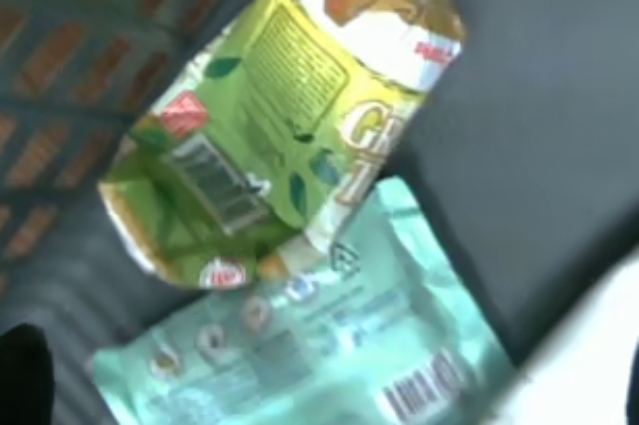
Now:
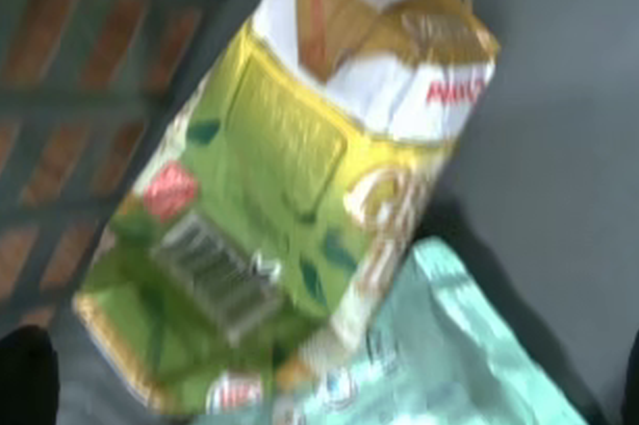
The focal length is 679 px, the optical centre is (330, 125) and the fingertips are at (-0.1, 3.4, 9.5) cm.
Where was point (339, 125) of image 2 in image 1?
[346, 63]
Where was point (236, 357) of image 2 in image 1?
[227, 248]
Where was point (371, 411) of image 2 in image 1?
[327, 310]
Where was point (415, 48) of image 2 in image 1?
[412, 11]
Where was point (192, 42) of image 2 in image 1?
out of view
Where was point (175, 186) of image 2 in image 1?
[188, 112]
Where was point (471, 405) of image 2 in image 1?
[408, 310]
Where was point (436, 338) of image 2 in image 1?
[387, 254]
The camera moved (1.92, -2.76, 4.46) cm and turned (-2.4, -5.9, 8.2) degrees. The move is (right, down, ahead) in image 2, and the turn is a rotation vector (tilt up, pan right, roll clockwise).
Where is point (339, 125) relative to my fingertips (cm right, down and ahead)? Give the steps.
In image 1: (346, 63)
Lens distortion: small
Corrected for the turn = (346, 63) rotated by (2.4, 5.9, -8.2) degrees = (405, 27)
Shift in y = 27 - 125 = -98 px
Pixels from centre = 27 - 125 = -98 px
Depth = (focal length * move down - pixels from centre * move ahead) / shift = (679 * (-2.76) - (-98) * 4.46) / (-98) = (-1874.04 - (-437.08)) / (-98) = -1436.96 / (-98) = 14.7 cm
Right of the camera = (x - centre x) * depth / focal length = (339 - 330) * 14.7 / 679 = 0.2 cm
Down from the camera = (y - centre y) * depth / focal length = (125 - 125) * 14.7 / 679 = 0.0 cm
Offset = (right, down, depth) - fingertips = (0.2, 0.0, 14.7) - (-0.1, 3.4, 9.5) = (0.3, -3.4, 5.2) cm
Is that point where the fingertips would close? no
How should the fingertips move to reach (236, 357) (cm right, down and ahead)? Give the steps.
In image 1: (227, 248)
Lens distortion: small
Corrected for the turn = (227, 248) rotated by (2.4, 5.9, -8.2) degrees = (314, 226)
Shift in y = 226 - 357 = -131 px
Pixels from centre = 226 - 125 = 101 px
Depth = (focal length * move down - pixels from centre * move ahead) / shift = (679 * (-2.76) - 101 * 4.46) / (-131) = (-1874.04 - 450.46) / (-131) = -2324.5 / (-131) = 17.7 cm
Right of the camera = (x - centre x) * depth / focal length = (236 - 330) * 17.7 / 679 = -2.5 cm
Down from the camera = (y - centre y) * depth / focal length = (357 - 125) * 17.7 / 679 = 6.0 cm
Offset = (right, down, depth) - fingertips = (-2.5, 6.0, 17.7) - (-0.1, 3.4, 9.5) = (-2.4, 2.6, 8.2) cm
Is that point where the fingertips would close? no
